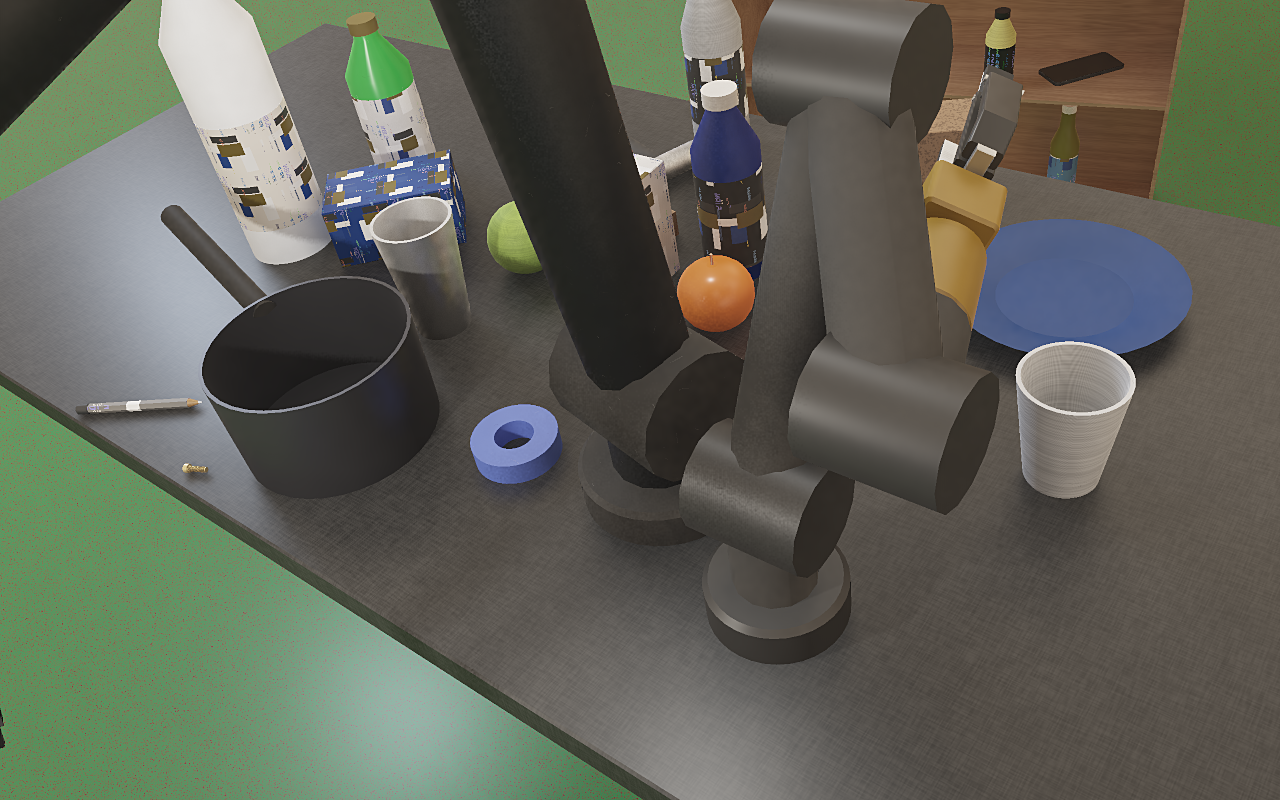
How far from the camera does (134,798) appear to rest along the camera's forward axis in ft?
5.549

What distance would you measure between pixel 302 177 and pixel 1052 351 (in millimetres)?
740

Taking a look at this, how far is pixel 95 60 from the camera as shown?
4.043 m

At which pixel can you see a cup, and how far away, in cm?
(1065, 437), 71.4 cm

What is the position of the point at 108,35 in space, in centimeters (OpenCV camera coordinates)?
(-203.2, -139.4, 421.9)

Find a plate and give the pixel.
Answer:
(1079,287)

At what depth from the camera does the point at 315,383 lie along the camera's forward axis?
0.977 metres

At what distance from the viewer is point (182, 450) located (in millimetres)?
941

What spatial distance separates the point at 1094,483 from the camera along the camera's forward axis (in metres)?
0.757

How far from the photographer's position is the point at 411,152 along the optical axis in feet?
3.916

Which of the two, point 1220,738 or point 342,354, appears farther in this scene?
point 342,354

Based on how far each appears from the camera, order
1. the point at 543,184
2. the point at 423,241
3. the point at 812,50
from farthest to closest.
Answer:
the point at 423,241
the point at 543,184
the point at 812,50

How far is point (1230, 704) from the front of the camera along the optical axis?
0.632 meters

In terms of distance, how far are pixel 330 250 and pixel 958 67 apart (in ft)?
5.512

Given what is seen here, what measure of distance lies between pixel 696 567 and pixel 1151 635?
28.9 centimetres

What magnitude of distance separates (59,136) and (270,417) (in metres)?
3.323

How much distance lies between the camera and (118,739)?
5.832ft

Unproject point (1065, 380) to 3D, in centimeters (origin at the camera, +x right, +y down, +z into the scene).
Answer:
(29.4, -1.3, 76.2)

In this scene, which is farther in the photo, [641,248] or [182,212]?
[182,212]
